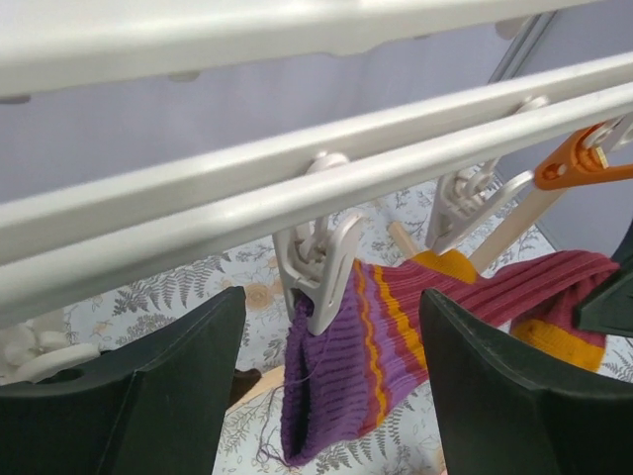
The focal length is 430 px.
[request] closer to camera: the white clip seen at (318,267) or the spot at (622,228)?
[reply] The white clip seen at (318,267), it seems.
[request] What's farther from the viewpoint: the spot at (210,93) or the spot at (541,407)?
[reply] Looks like the spot at (210,93).
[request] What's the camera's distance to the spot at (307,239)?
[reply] About 13.2 cm from the camera.
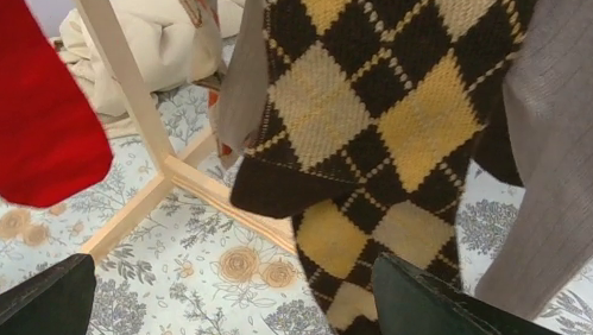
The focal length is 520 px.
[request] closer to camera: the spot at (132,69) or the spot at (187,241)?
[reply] The spot at (132,69), it seems.
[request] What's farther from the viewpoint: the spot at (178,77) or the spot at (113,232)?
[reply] Looks like the spot at (178,77).
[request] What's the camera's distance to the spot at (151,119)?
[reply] About 48.4 cm from the camera.
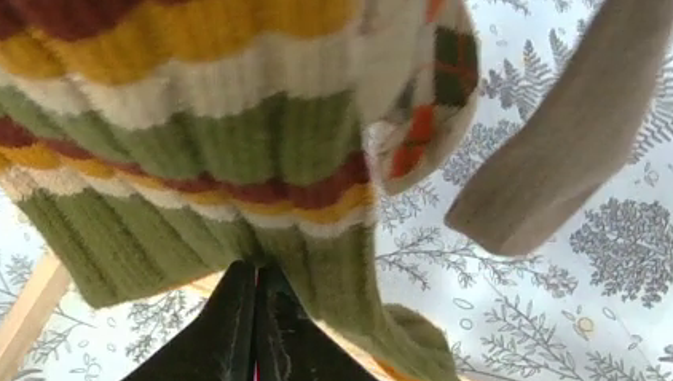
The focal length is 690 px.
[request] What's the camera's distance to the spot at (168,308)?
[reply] About 40.2 cm from the camera.
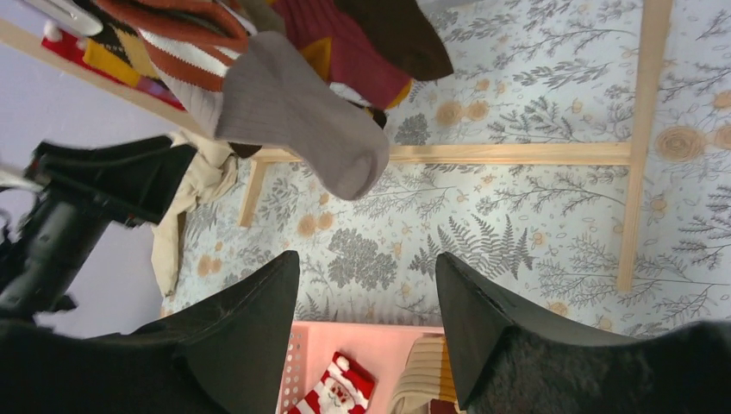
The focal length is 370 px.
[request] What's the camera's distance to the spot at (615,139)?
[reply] About 40.6 cm from the camera.
